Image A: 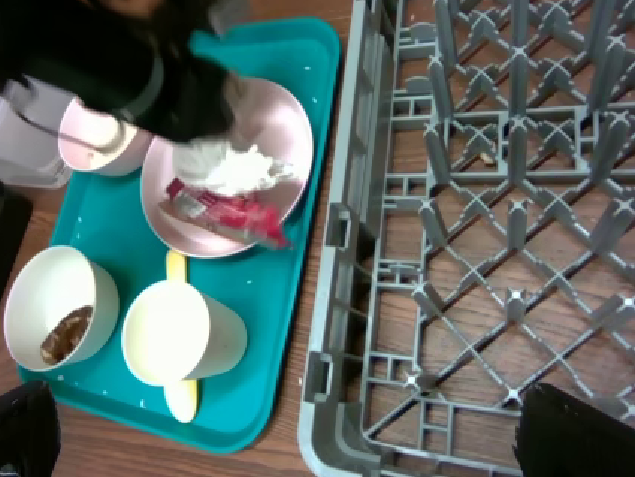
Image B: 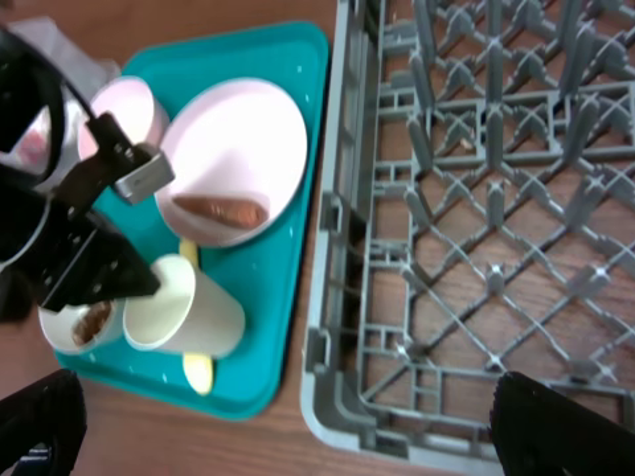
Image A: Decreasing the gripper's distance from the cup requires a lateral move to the left.
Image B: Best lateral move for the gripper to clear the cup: right.
